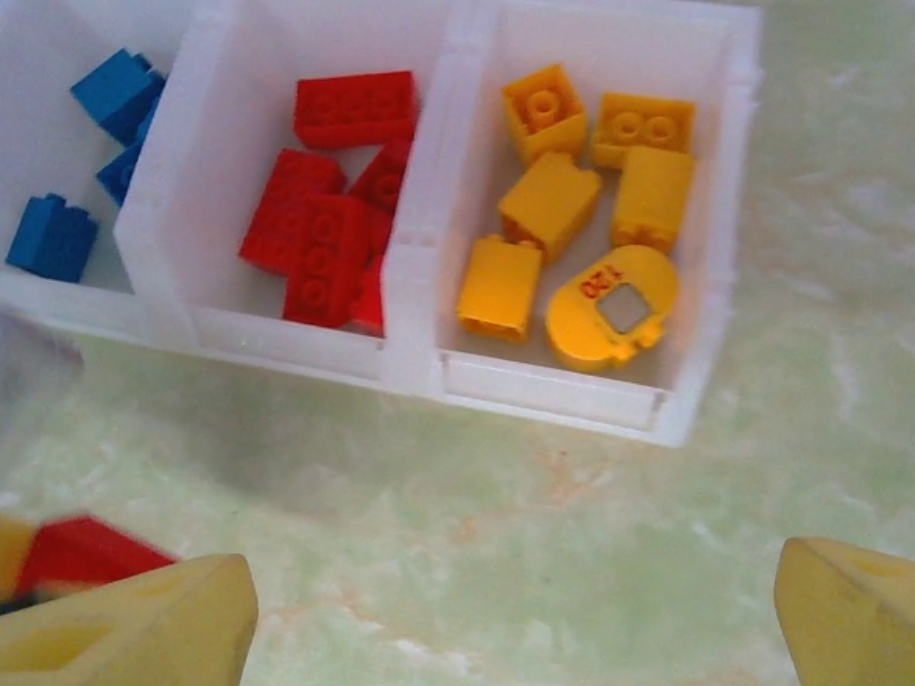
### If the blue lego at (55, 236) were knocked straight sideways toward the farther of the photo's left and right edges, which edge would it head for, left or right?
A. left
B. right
B

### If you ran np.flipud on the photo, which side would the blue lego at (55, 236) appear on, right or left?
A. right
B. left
B

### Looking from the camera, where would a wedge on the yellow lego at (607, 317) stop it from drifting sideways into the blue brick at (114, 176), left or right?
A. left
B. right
A

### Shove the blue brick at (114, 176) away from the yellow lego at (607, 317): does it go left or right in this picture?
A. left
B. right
A

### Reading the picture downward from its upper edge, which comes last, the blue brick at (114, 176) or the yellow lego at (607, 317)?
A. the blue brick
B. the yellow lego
B

